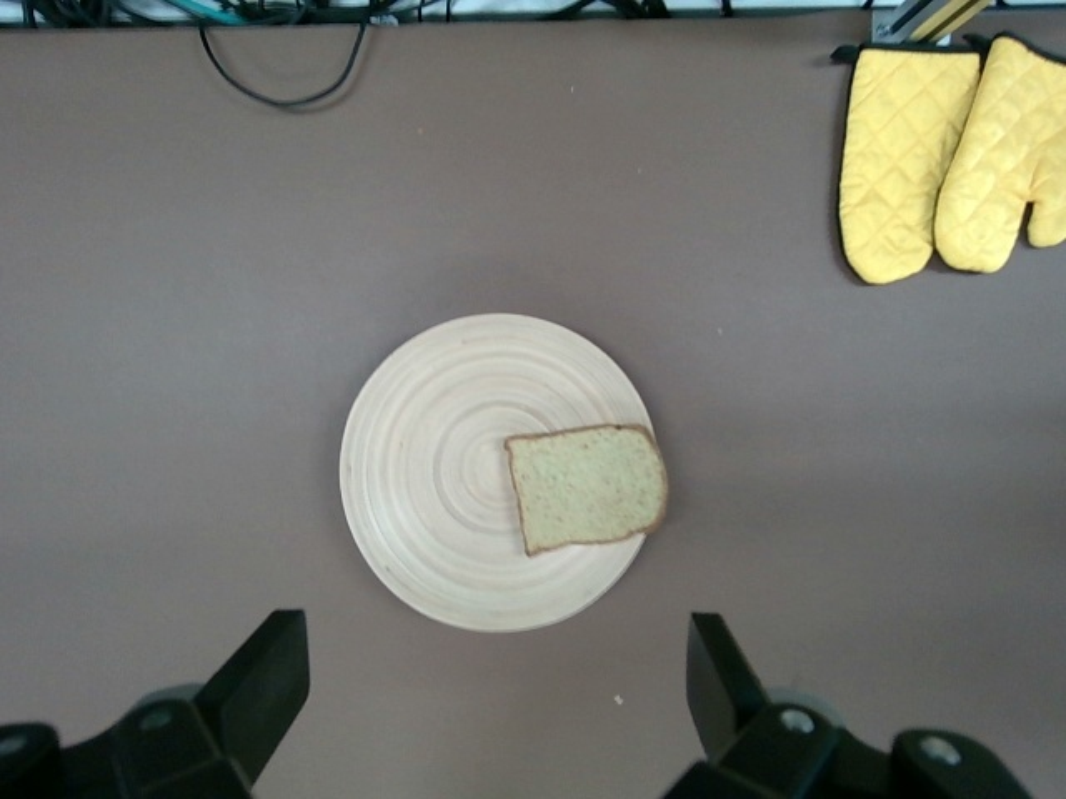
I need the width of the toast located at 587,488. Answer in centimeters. 14.6
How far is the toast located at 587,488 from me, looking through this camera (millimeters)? 623
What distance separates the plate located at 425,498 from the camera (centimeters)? 63.6
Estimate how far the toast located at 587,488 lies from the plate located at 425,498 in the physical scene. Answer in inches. 6.3
